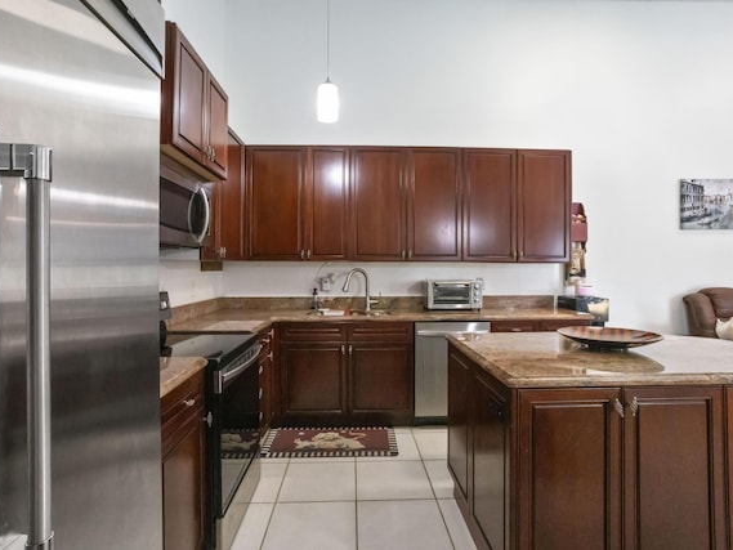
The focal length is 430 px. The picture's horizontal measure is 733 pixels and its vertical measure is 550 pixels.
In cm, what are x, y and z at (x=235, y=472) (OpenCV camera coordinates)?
(-63, 94, 206)

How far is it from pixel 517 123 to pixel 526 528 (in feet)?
12.1

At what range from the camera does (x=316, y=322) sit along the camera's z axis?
3.47 meters

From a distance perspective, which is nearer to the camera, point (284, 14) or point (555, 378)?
point (555, 378)

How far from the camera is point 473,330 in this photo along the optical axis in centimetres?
347

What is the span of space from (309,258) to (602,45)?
354cm

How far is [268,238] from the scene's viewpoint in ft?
12.3

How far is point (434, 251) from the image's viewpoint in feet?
12.4

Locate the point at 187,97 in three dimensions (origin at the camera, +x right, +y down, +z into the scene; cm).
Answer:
(-92, -92, 223)

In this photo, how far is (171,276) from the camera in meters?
2.97

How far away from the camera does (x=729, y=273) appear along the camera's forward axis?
13.8ft

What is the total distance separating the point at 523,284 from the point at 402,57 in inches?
98.1

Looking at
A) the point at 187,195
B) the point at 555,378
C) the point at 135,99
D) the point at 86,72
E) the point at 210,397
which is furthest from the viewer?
the point at 187,195

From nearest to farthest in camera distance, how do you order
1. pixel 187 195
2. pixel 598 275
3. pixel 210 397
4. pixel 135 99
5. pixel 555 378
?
pixel 135 99
pixel 555 378
pixel 210 397
pixel 187 195
pixel 598 275

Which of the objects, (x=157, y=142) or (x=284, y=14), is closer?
(x=157, y=142)

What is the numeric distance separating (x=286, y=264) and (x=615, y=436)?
3.18 m

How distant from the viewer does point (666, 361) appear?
1690 millimetres

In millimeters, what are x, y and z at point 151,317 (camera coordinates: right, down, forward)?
(-442, 87, 892)

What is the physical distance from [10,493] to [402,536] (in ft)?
6.50

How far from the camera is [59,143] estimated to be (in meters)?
0.61

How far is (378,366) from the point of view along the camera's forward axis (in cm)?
348

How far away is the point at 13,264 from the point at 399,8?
14.7ft

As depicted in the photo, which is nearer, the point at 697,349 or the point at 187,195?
the point at 697,349
